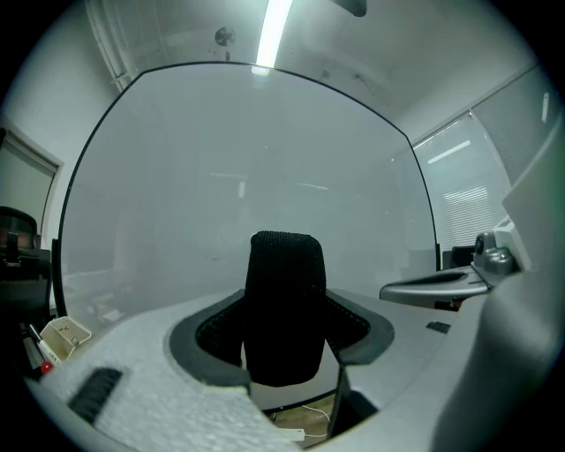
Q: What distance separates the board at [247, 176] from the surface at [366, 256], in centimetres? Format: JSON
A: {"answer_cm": 26.2}
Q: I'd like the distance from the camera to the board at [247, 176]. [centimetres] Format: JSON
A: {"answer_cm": 19.2}
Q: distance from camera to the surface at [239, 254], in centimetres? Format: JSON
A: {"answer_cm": 17.0}
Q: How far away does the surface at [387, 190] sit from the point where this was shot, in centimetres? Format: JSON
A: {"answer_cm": 29.3}
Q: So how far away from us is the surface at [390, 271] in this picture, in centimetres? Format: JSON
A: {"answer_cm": 25.1}
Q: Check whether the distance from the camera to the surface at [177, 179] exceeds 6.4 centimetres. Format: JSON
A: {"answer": true}
